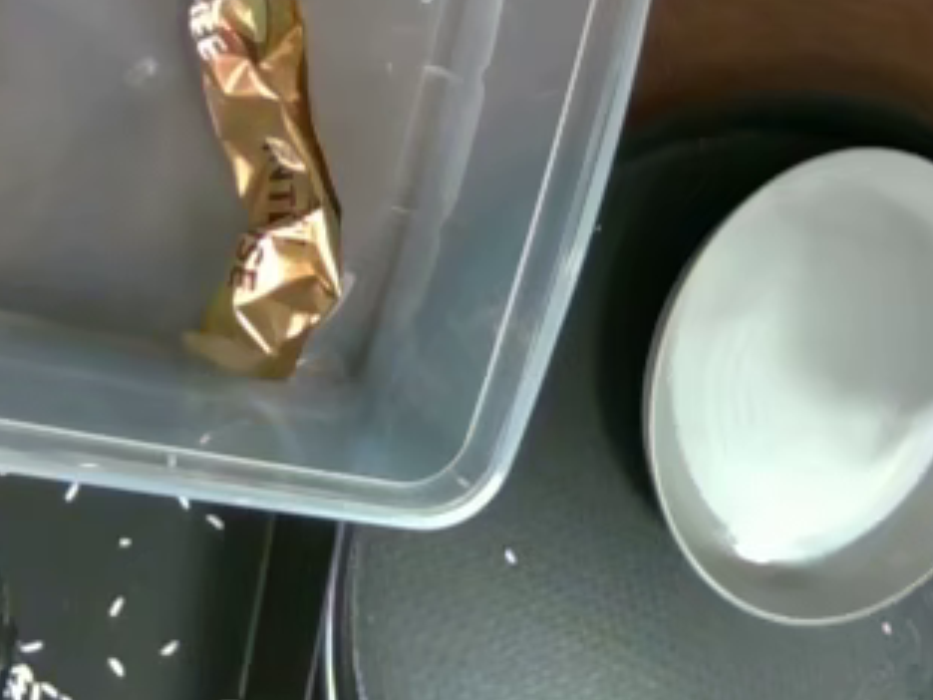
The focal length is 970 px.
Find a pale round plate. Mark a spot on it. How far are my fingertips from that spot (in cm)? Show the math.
Where the fingertips would meet: at (478, 591), depth ≈ 9.5 cm
Pale round plate: at (850, 306), depth ≈ 39.5 cm
Forward = object depth - fingertip depth = 39.5 - 9.5 = 30.0 cm
Right of the fingertips ≈ 14.8 cm
Down from the fingertips ≈ -1.0 cm
Distance = √(forward² + right² + down²) = √(30.0² + 14.8² + (-1.0)²) = 33.5 cm
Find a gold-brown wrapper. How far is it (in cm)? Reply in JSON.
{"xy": [279, 294], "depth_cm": 27.7}
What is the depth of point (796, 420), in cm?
39.1
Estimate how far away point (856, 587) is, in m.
0.398
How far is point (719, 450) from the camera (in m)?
0.376
